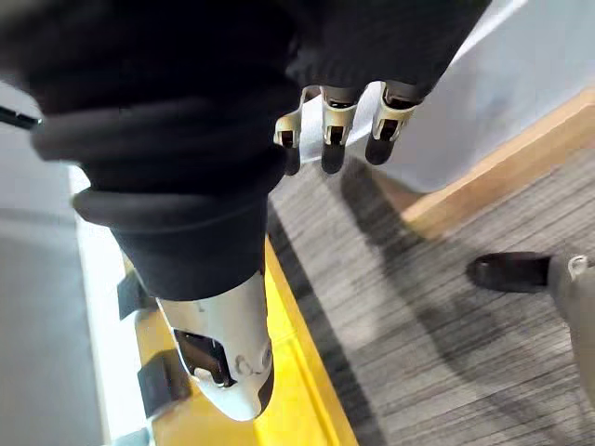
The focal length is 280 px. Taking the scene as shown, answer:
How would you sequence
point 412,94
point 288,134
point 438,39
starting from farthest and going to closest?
point 288,134
point 412,94
point 438,39

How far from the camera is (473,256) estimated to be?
548 millimetres

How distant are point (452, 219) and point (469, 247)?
3.15 inches

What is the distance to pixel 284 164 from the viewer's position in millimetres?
63

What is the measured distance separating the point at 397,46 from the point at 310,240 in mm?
705

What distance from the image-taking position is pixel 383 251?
25.48 inches

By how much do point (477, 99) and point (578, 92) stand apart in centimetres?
16.8

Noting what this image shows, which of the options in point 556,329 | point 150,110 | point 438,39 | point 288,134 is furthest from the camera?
point 556,329

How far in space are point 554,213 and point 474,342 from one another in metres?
0.268

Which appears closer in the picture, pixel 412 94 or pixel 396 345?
pixel 412 94

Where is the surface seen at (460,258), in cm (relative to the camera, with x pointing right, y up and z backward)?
(33.7, -5.0, -56.0)

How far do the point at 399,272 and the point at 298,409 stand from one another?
1.116ft

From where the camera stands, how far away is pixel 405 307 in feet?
1.971

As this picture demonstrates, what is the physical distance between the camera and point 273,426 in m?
0.483

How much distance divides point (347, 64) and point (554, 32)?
295 millimetres

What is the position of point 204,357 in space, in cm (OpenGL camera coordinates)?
(-1.9, -2.8, -6.4)

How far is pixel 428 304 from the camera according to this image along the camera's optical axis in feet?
1.895

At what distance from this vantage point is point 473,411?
0.507 metres

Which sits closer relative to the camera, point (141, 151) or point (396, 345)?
point (141, 151)

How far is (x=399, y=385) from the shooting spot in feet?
1.911

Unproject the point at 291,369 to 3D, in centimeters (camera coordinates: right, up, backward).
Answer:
(0.2, -23.3, -48.5)

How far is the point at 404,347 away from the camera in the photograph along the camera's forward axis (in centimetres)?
58.9
